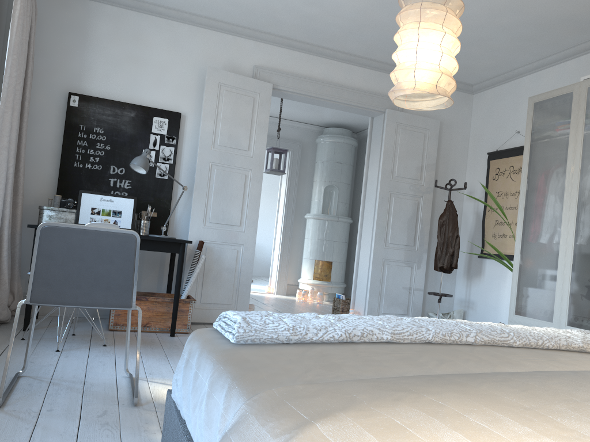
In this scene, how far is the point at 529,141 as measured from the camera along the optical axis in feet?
13.1

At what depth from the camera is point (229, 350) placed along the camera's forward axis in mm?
1251

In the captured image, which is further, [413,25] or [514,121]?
[514,121]

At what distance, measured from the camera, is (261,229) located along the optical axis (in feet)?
40.3

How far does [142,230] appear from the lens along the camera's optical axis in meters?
4.30

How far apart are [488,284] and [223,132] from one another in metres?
3.10

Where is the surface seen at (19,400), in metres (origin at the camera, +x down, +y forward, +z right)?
(0.75, 2.25, -1.21)

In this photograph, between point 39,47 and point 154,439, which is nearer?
point 154,439

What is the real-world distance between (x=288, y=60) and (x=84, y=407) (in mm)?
3870

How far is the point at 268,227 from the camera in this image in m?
12.4

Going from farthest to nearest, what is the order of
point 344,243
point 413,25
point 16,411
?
point 344,243
point 413,25
point 16,411

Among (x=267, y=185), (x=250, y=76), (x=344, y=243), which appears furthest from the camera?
(x=267, y=185)

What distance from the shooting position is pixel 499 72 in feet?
17.4

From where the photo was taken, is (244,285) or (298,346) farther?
(244,285)

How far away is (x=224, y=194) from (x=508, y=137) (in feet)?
9.73

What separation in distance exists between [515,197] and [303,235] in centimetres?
395

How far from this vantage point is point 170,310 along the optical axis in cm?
411

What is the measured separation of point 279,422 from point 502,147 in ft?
17.0

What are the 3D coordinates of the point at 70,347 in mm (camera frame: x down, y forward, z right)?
(757, 3304, -1455)

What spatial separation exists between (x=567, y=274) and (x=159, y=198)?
3.35m

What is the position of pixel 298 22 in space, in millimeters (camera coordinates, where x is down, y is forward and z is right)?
(-1880, 4620, 29)

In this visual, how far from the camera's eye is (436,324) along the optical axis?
1539 millimetres

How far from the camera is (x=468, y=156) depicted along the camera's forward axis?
584cm
